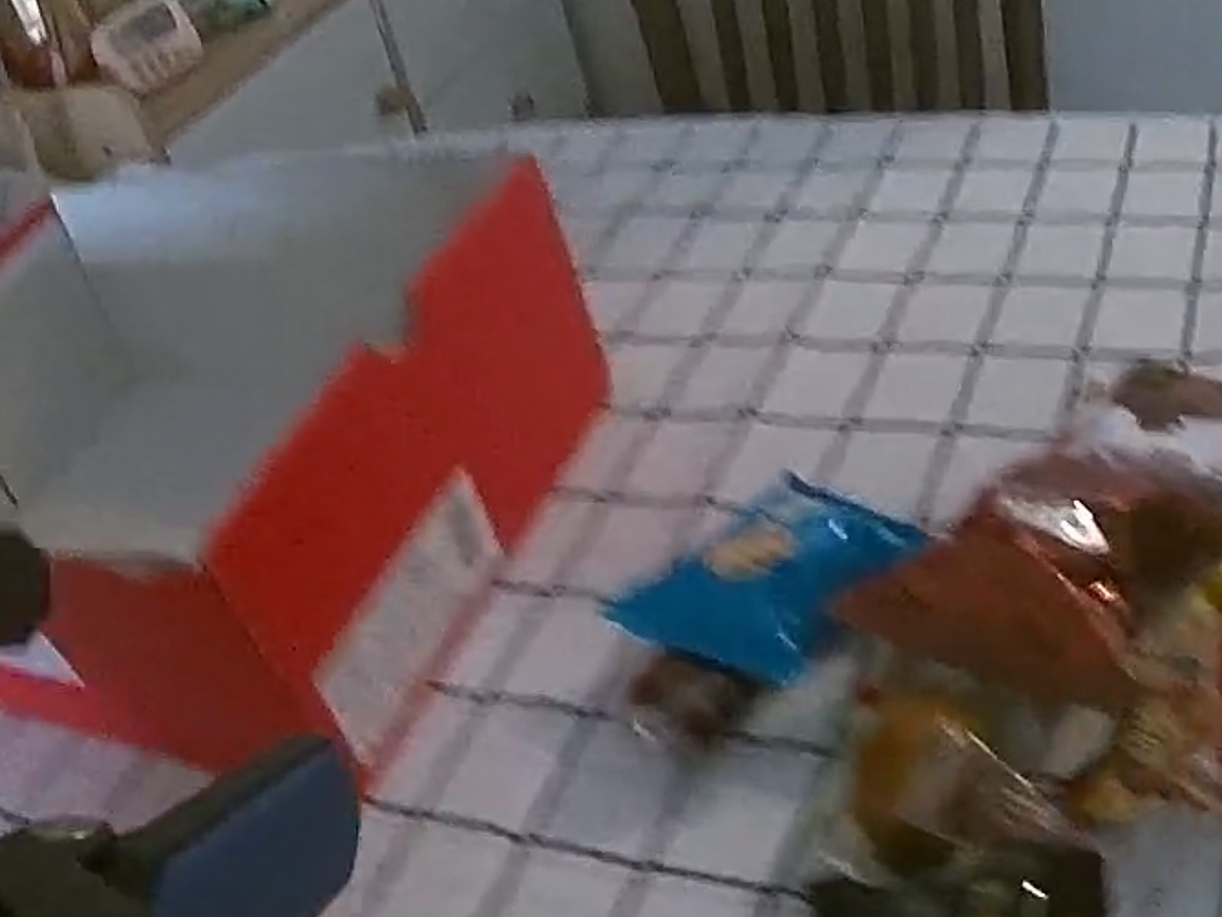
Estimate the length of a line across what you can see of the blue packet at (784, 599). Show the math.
Actual size ~ 4.5 cm
Opposite edges: (730, 524), (823, 653)
Apparent size = sqrt((823 - 730)**2 + (653 - 524)**2) = 159 px
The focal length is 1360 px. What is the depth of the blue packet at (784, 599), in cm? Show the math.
Distance = focal length * actual size / apparent size = 1360 * 4.5 / 159 = 38.5 cm
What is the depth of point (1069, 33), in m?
1.232
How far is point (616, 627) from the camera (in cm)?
38.1
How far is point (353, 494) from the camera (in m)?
0.372
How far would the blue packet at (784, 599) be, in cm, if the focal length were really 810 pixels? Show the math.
Distance = focal length * actual size / apparent size = 810 * 4.5 / 159 = 22.9 cm
